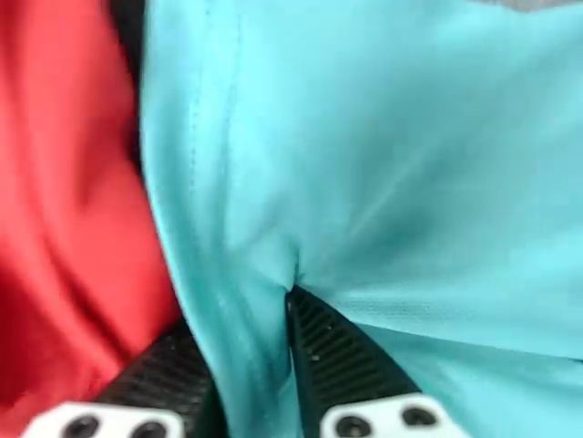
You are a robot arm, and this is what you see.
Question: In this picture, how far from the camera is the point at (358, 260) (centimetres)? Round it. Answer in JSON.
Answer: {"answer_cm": 12}

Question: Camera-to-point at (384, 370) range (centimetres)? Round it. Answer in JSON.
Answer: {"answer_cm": 8}

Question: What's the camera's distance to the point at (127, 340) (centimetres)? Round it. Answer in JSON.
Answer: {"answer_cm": 11}

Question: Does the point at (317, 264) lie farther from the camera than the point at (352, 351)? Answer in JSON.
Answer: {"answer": true}

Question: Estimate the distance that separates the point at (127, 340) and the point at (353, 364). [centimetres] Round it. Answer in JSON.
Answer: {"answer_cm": 6}

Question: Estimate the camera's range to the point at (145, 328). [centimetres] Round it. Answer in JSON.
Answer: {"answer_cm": 11}

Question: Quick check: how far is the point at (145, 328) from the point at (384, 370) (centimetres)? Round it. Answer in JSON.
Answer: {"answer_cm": 6}

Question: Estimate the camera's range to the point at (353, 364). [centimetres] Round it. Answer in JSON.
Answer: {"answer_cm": 9}

